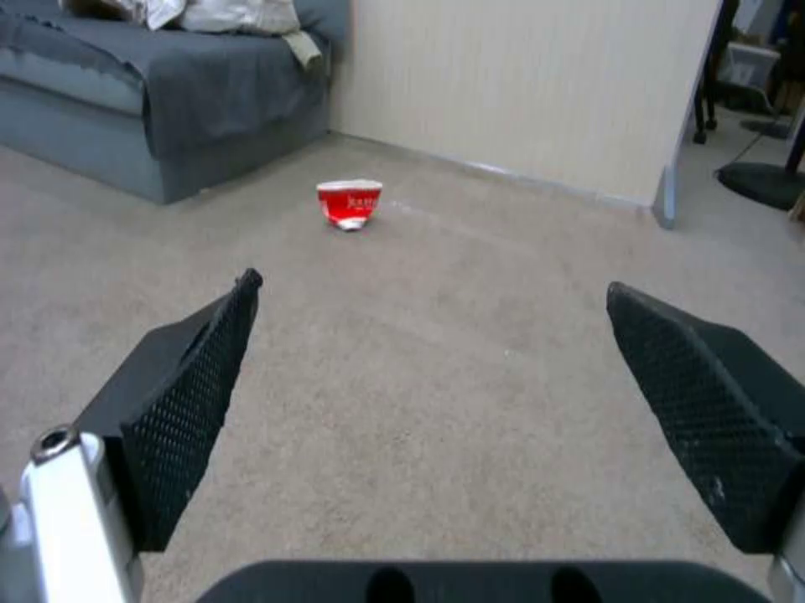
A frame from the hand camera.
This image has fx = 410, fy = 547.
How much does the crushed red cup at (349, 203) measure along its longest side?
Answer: About 14.1 centimetres.
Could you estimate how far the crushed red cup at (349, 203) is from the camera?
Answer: About 99.0 centimetres.
